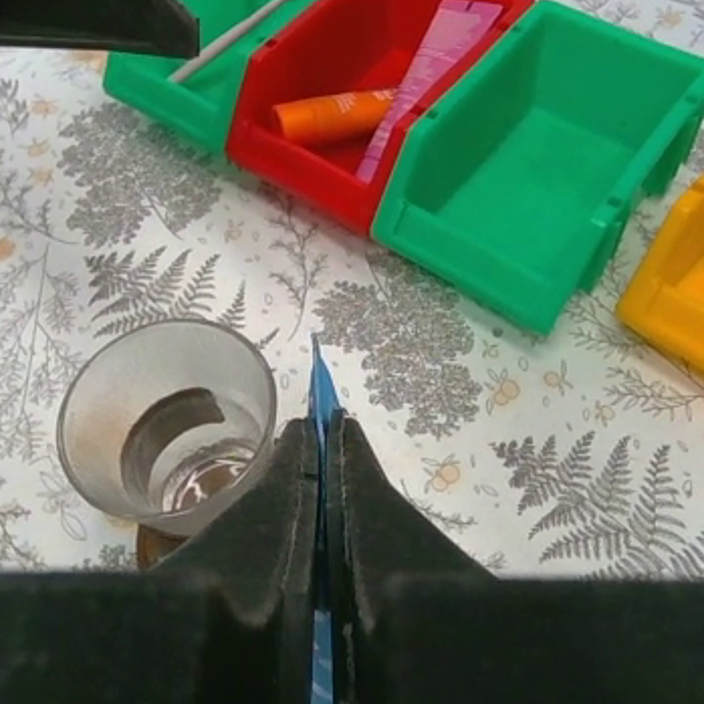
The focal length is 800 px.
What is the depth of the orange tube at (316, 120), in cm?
54.3
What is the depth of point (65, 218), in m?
0.539
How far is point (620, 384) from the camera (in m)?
0.429
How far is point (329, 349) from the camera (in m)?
0.460
